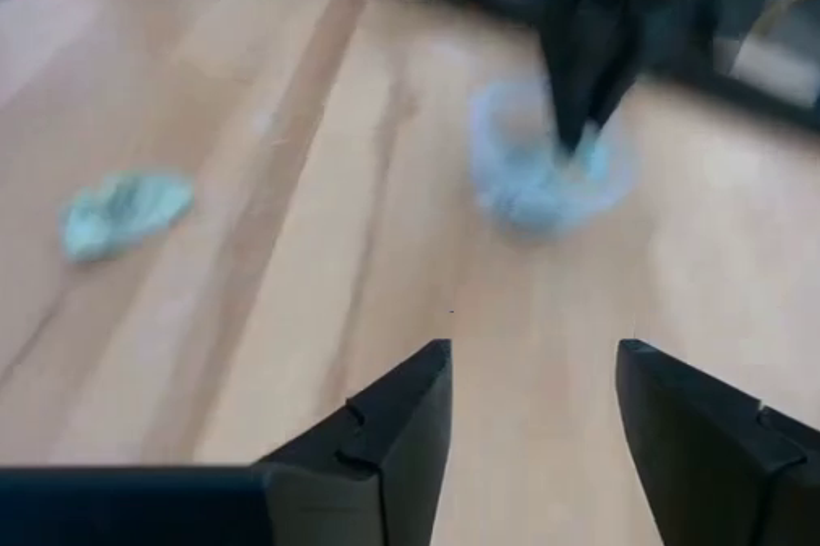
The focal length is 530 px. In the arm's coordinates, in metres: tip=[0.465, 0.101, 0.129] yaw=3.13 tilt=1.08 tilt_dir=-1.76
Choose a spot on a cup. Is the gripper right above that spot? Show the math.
Cup: pixel (548, 159)
Where the gripper would land: (403, 520)
Offset right in the image ≈ 0.062 m
Offset up in the image ≈ 0.201 m
Image right, in the arm's axes = (cos(yaw), sin(yaw)) = (cos(3.13), sin(3.13)) = (-1.000, 0.012)
Image up, in the arm's axes = (-sin(yaw), cos(yaw)) = (-0.012, -1.000)
Move = offset right × image right + offset up × image up = 0.062 × (-1.000, 0.012) + 0.201 × (-0.012, -1.000) = (-0.064, -0.200) m
New position = tip + move = (0.465, 0.101) + (-0.064, -0.200) = (0.401, -0.099) m
Distance to move = √((-0.064)² + (-0.200)²) = 0.210 m
Lined up (within 0.02 m)? 0.210 ≥ 0.02, so no
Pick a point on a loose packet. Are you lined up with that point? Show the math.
Loose packet: pixel (123, 214)
Where the gripper would land: (403, 520)
Offset right in the image ≈ -0.141 m
Offset up in the image ≈ 0.112 m
Image right, in the arm's axes = (cos(yaw), sin(yaw)) = (cos(3.13), sin(3.13)) = (-1.000, 0.012)
Image up, in the arm's axes = (-sin(yaw), cos(yaw)) = (-0.012, -1.000)
Move = offset right × image right + offset up × image up = -0.141 × (-1.000, 0.012) + 0.112 × (-0.012, -1.000) = (0.140, -0.114) m
New position = tip + move = (0.465, 0.101) + (0.140, -0.114) = (0.605, -0.013) m
Distance to move = √(0.140² + (-0.114)²) = 0.181 m
Lined up (within 0.02 m)? 0.181 ≥ 0.02, so no
